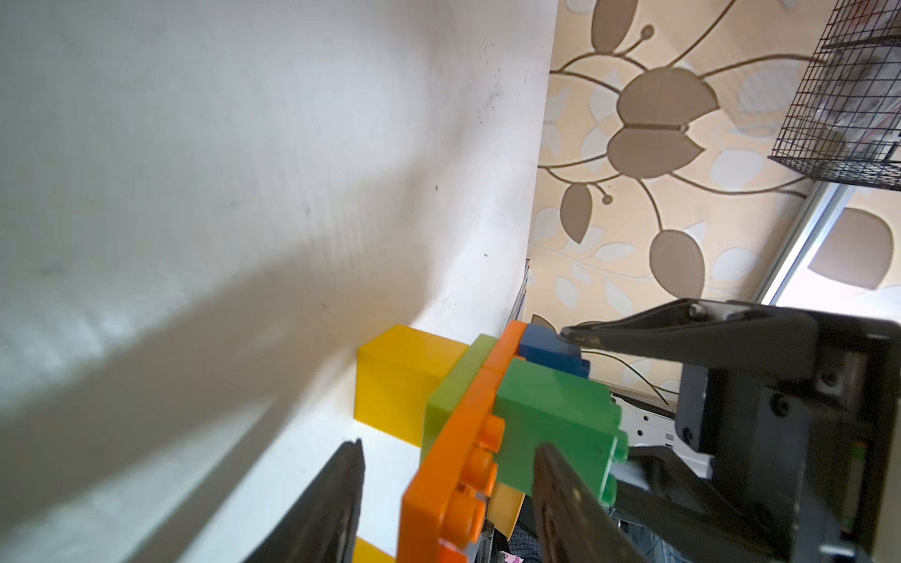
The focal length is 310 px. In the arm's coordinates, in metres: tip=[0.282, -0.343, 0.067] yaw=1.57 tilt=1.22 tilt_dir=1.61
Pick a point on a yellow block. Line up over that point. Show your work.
Yellow block: pixel (394, 376)
Spot straight below the gripper: (318, 413)
Gap right in the image ≈ 0.022 m
Gap up in the image ≈ 0.003 m
Image right, in the arm's axes = (cos(yaw), sin(yaw)) = (cos(1.57), sin(1.57)) = (0.001, 1.000)
Image up, in the arm's axes = (-sin(yaw), cos(yaw)) = (-1.000, 0.001)
Move = gap right × image right + gap up × image up = 0.022 × (0.001, 1.000) + 0.003 × (-1.000, 0.001) = (-0.003, 0.022) m
New position = tip + move = (0.282, -0.343) + (-0.003, 0.022) = (0.279, -0.321) m
Length of the move = √((-0.003)² + 0.022²) = 0.022 m
Already lined up (within 0.02 m)? 0.022 ≥ 0.02, so no
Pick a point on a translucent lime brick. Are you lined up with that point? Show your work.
Translucent lime brick: pixel (458, 385)
Spot straight below the gripper: (318, 413)
Gap right in the image ≈ 0.020 m
Gap up in the image ≈ 0.008 m
Image right, in the arm's axes = (cos(yaw), sin(yaw)) = (cos(1.57), sin(1.57)) = (0.001, 1.000)
Image up, in the arm's axes = (-sin(yaw), cos(yaw)) = (-1.000, 0.001)
Move = gap right × image right + gap up × image up = 0.020 × (0.001, 1.000) + 0.008 × (-1.000, 0.001) = (-0.008, 0.020) m
New position = tip + move = (0.282, -0.343) + (-0.008, 0.020) = (0.274, -0.323) m
Length of the move = √((-0.008)² + 0.020²) = 0.022 m
Lined up (within 0.02 m)? 0.022 ≥ 0.02, so no
